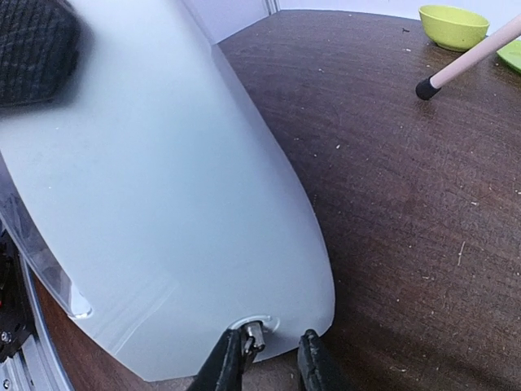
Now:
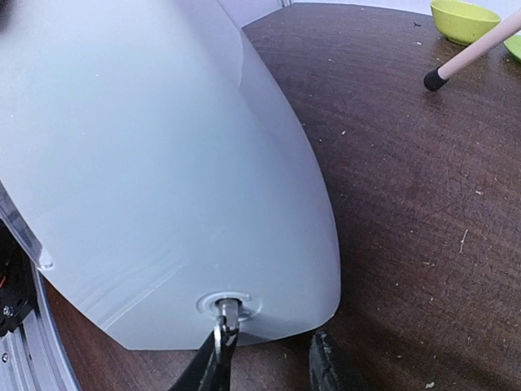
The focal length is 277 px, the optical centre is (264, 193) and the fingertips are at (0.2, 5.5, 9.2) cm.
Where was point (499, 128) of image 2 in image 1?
[492, 136]
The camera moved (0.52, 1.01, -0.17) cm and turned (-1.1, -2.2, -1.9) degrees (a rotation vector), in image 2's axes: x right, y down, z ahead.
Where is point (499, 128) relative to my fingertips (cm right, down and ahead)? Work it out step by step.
Same point in image 1: (492, 136)
Lens distortion: too large to triangulate
Depth ≈ 18.5 cm
Right of the camera ≈ 21.6 cm
Down from the camera ≈ -6.0 cm
Offset = (right, down, depth) - fingertips = (21.6, -6.0, 18.5) - (0.2, 5.5, 9.2) = (21.4, -11.5, 9.3) cm
Between the fingers? no
